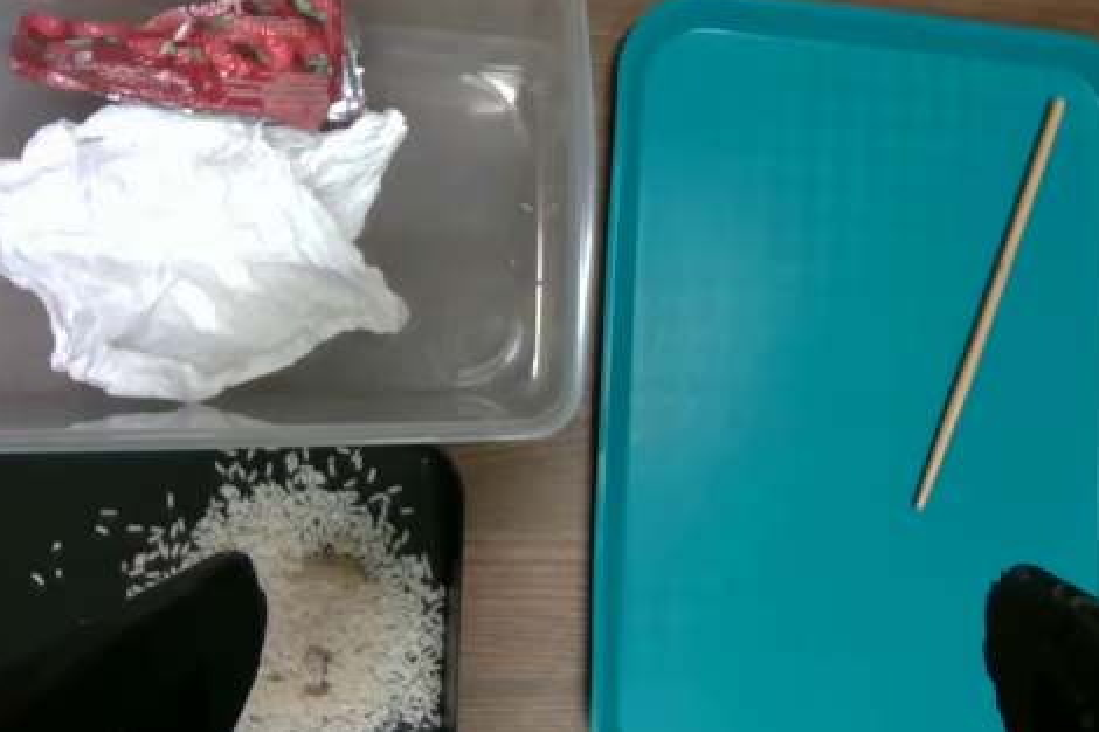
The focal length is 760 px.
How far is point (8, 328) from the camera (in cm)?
33.8
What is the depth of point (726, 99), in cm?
39.9
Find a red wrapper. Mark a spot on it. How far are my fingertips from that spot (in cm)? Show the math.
Where the fingertips would meet: pixel (620, 596), depth ≈ 9.5 cm
Red wrapper: pixel (239, 54), depth ≈ 32.0 cm
Ahead = object depth - fingertip depth = 32.0 - 9.5 = 22.5 cm
Right of the fingertips ≈ -16.4 cm
Down from the fingertips ≈ -14.9 cm
Straight-line distance = sqrt(ahead^2 + right^2 + down^2) = sqrt(22.5^2 + (-16.4)^2 + (-14.9)^2) = 31.6 cm
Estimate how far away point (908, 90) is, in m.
0.416
